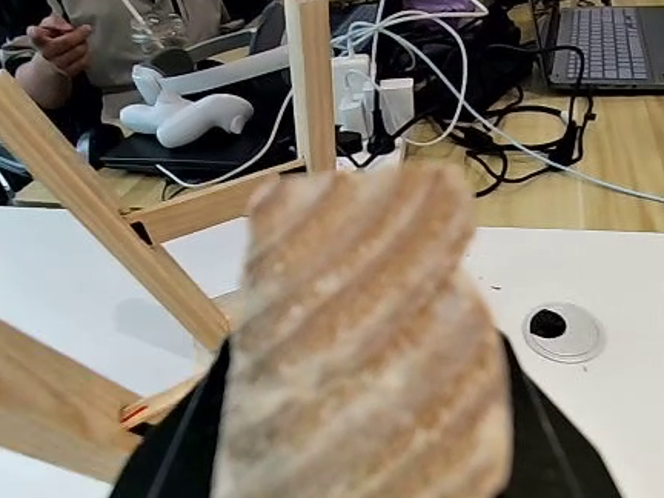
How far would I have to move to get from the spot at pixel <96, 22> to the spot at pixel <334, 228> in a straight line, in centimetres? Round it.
about 119 cm

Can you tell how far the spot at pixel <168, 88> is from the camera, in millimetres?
about 689 mm

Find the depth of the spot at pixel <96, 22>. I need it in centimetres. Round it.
about 105 cm

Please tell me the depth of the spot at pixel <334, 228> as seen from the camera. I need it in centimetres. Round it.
about 7 cm

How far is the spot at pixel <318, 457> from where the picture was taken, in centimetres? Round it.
about 6 cm

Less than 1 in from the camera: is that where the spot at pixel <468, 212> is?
nope

